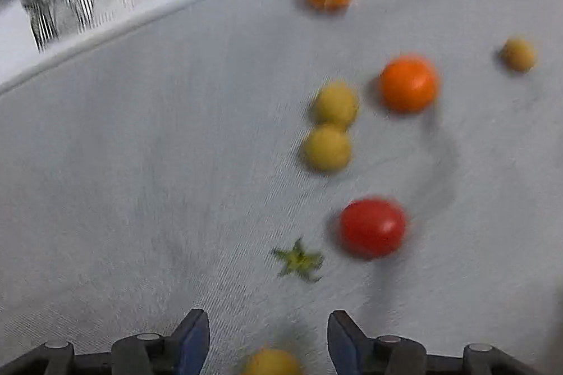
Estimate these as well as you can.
Moving the grey cloth at column 58, row 236 the least distance sideways to touch a side border, which border, right or left, would it touch?
Answer: left
Cutting a strip off one side of this photo to lose the red tomato at column 372, row 227 but keep the lone brownish-green fruit at column 517, row 55, which side should I cut, left or right?
Answer: left
With the photo rotated by two full turns, is the lone brownish-green fruit at column 517, row 55 to the right or left of the red tomato at column 372, row 227?
Answer: right
